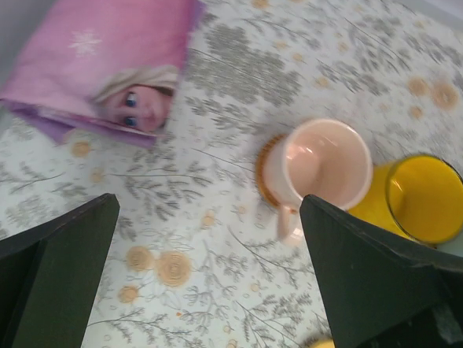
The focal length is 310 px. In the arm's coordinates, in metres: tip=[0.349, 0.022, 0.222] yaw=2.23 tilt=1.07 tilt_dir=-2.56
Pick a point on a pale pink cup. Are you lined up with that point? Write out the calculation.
Pale pink cup: at (322, 159)
Spot straight below the gripper: (186, 214)
Gap right in the picture ≈ 0.163 m
Gap up in the picture ≈ 0.066 m
Picture right, in the arm's axes = (cos(yaw), sin(yaw)) = (cos(2.23), sin(2.23)) = (-0.612, 0.790)
Picture up, in the arm's axes = (-sin(yaw), cos(yaw)) = (-0.790, -0.612)
Move = gap right × picture right + gap up × picture up = 0.163 × (-0.612, 0.790) + 0.066 × (-0.790, -0.612) = (-0.152, 0.088) m
Target = tip + move = (0.349, 0.022) + (-0.152, 0.088) = (0.197, 0.110) m
Distance to move = √((-0.152)² + 0.088²) = 0.176 m
Lined up (within 0.02 m)? 0.176 ≥ 0.02, so no
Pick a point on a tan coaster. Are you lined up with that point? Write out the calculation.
Tan coaster: at (263, 154)
Spot straight below the gripper: (186, 214)
Gap right in the picture ≈ 0.092 m
Gap up in the picture ≈ 0.071 m
Picture right, in the arm's axes = (cos(yaw), sin(yaw)) = (cos(2.23), sin(2.23)) = (-0.612, 0.790)
Picture up, in the arm's axes = (-sin(yaw), cos(yaw)) = (-0.790, -0.612)
Move = gap right × picture right + gap up × picture up = 0.092 × (-0.612, 0.790) + 0.071 × (-0.790, -0.612) = (-0.112, 0.029) m
Target = tip + move = (0.349, 0.022) + (-0.112, 0.029) = (0.237, 0.051) m
Distance to move = √((-0.112)² + 0.029²) = 0.116 m
Lined up (within 0.02 m)? 0.116 ≥ 0.02, so no
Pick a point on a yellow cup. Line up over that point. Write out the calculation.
Yellow cup: at (413, 200)
Spot straight below the gripper: (186, 214)
Gap right in the picture ≈ 0.268 m
Gap up in the picture ≈ 0.014 m
Picture right, in the arm's axes = (cos(yaw), sin(yaw)) = (cos(2.23), sin(2.23)) = (-0.612, 0.790)
Picture up, in the arm's axes = (-sin(yaw), cos(yaw)) = (-0.790, -0.612)
Move = gap right × picture right + gap up × picture up = 0.268 × (-0.612, 0.790) + 0.014 × (-0.790, -0.612) = (-0.175, 0.203) m
Target = tip + move = (0.349, 0.022) + (-0.175, 0.203) = (0.174, 0.225) m
Distance to move = √((-0.175)² + 0.203²) = 0.268 m
Lined up before moving (within 0.02 m)? 0.268 ≥ 0.02, so no
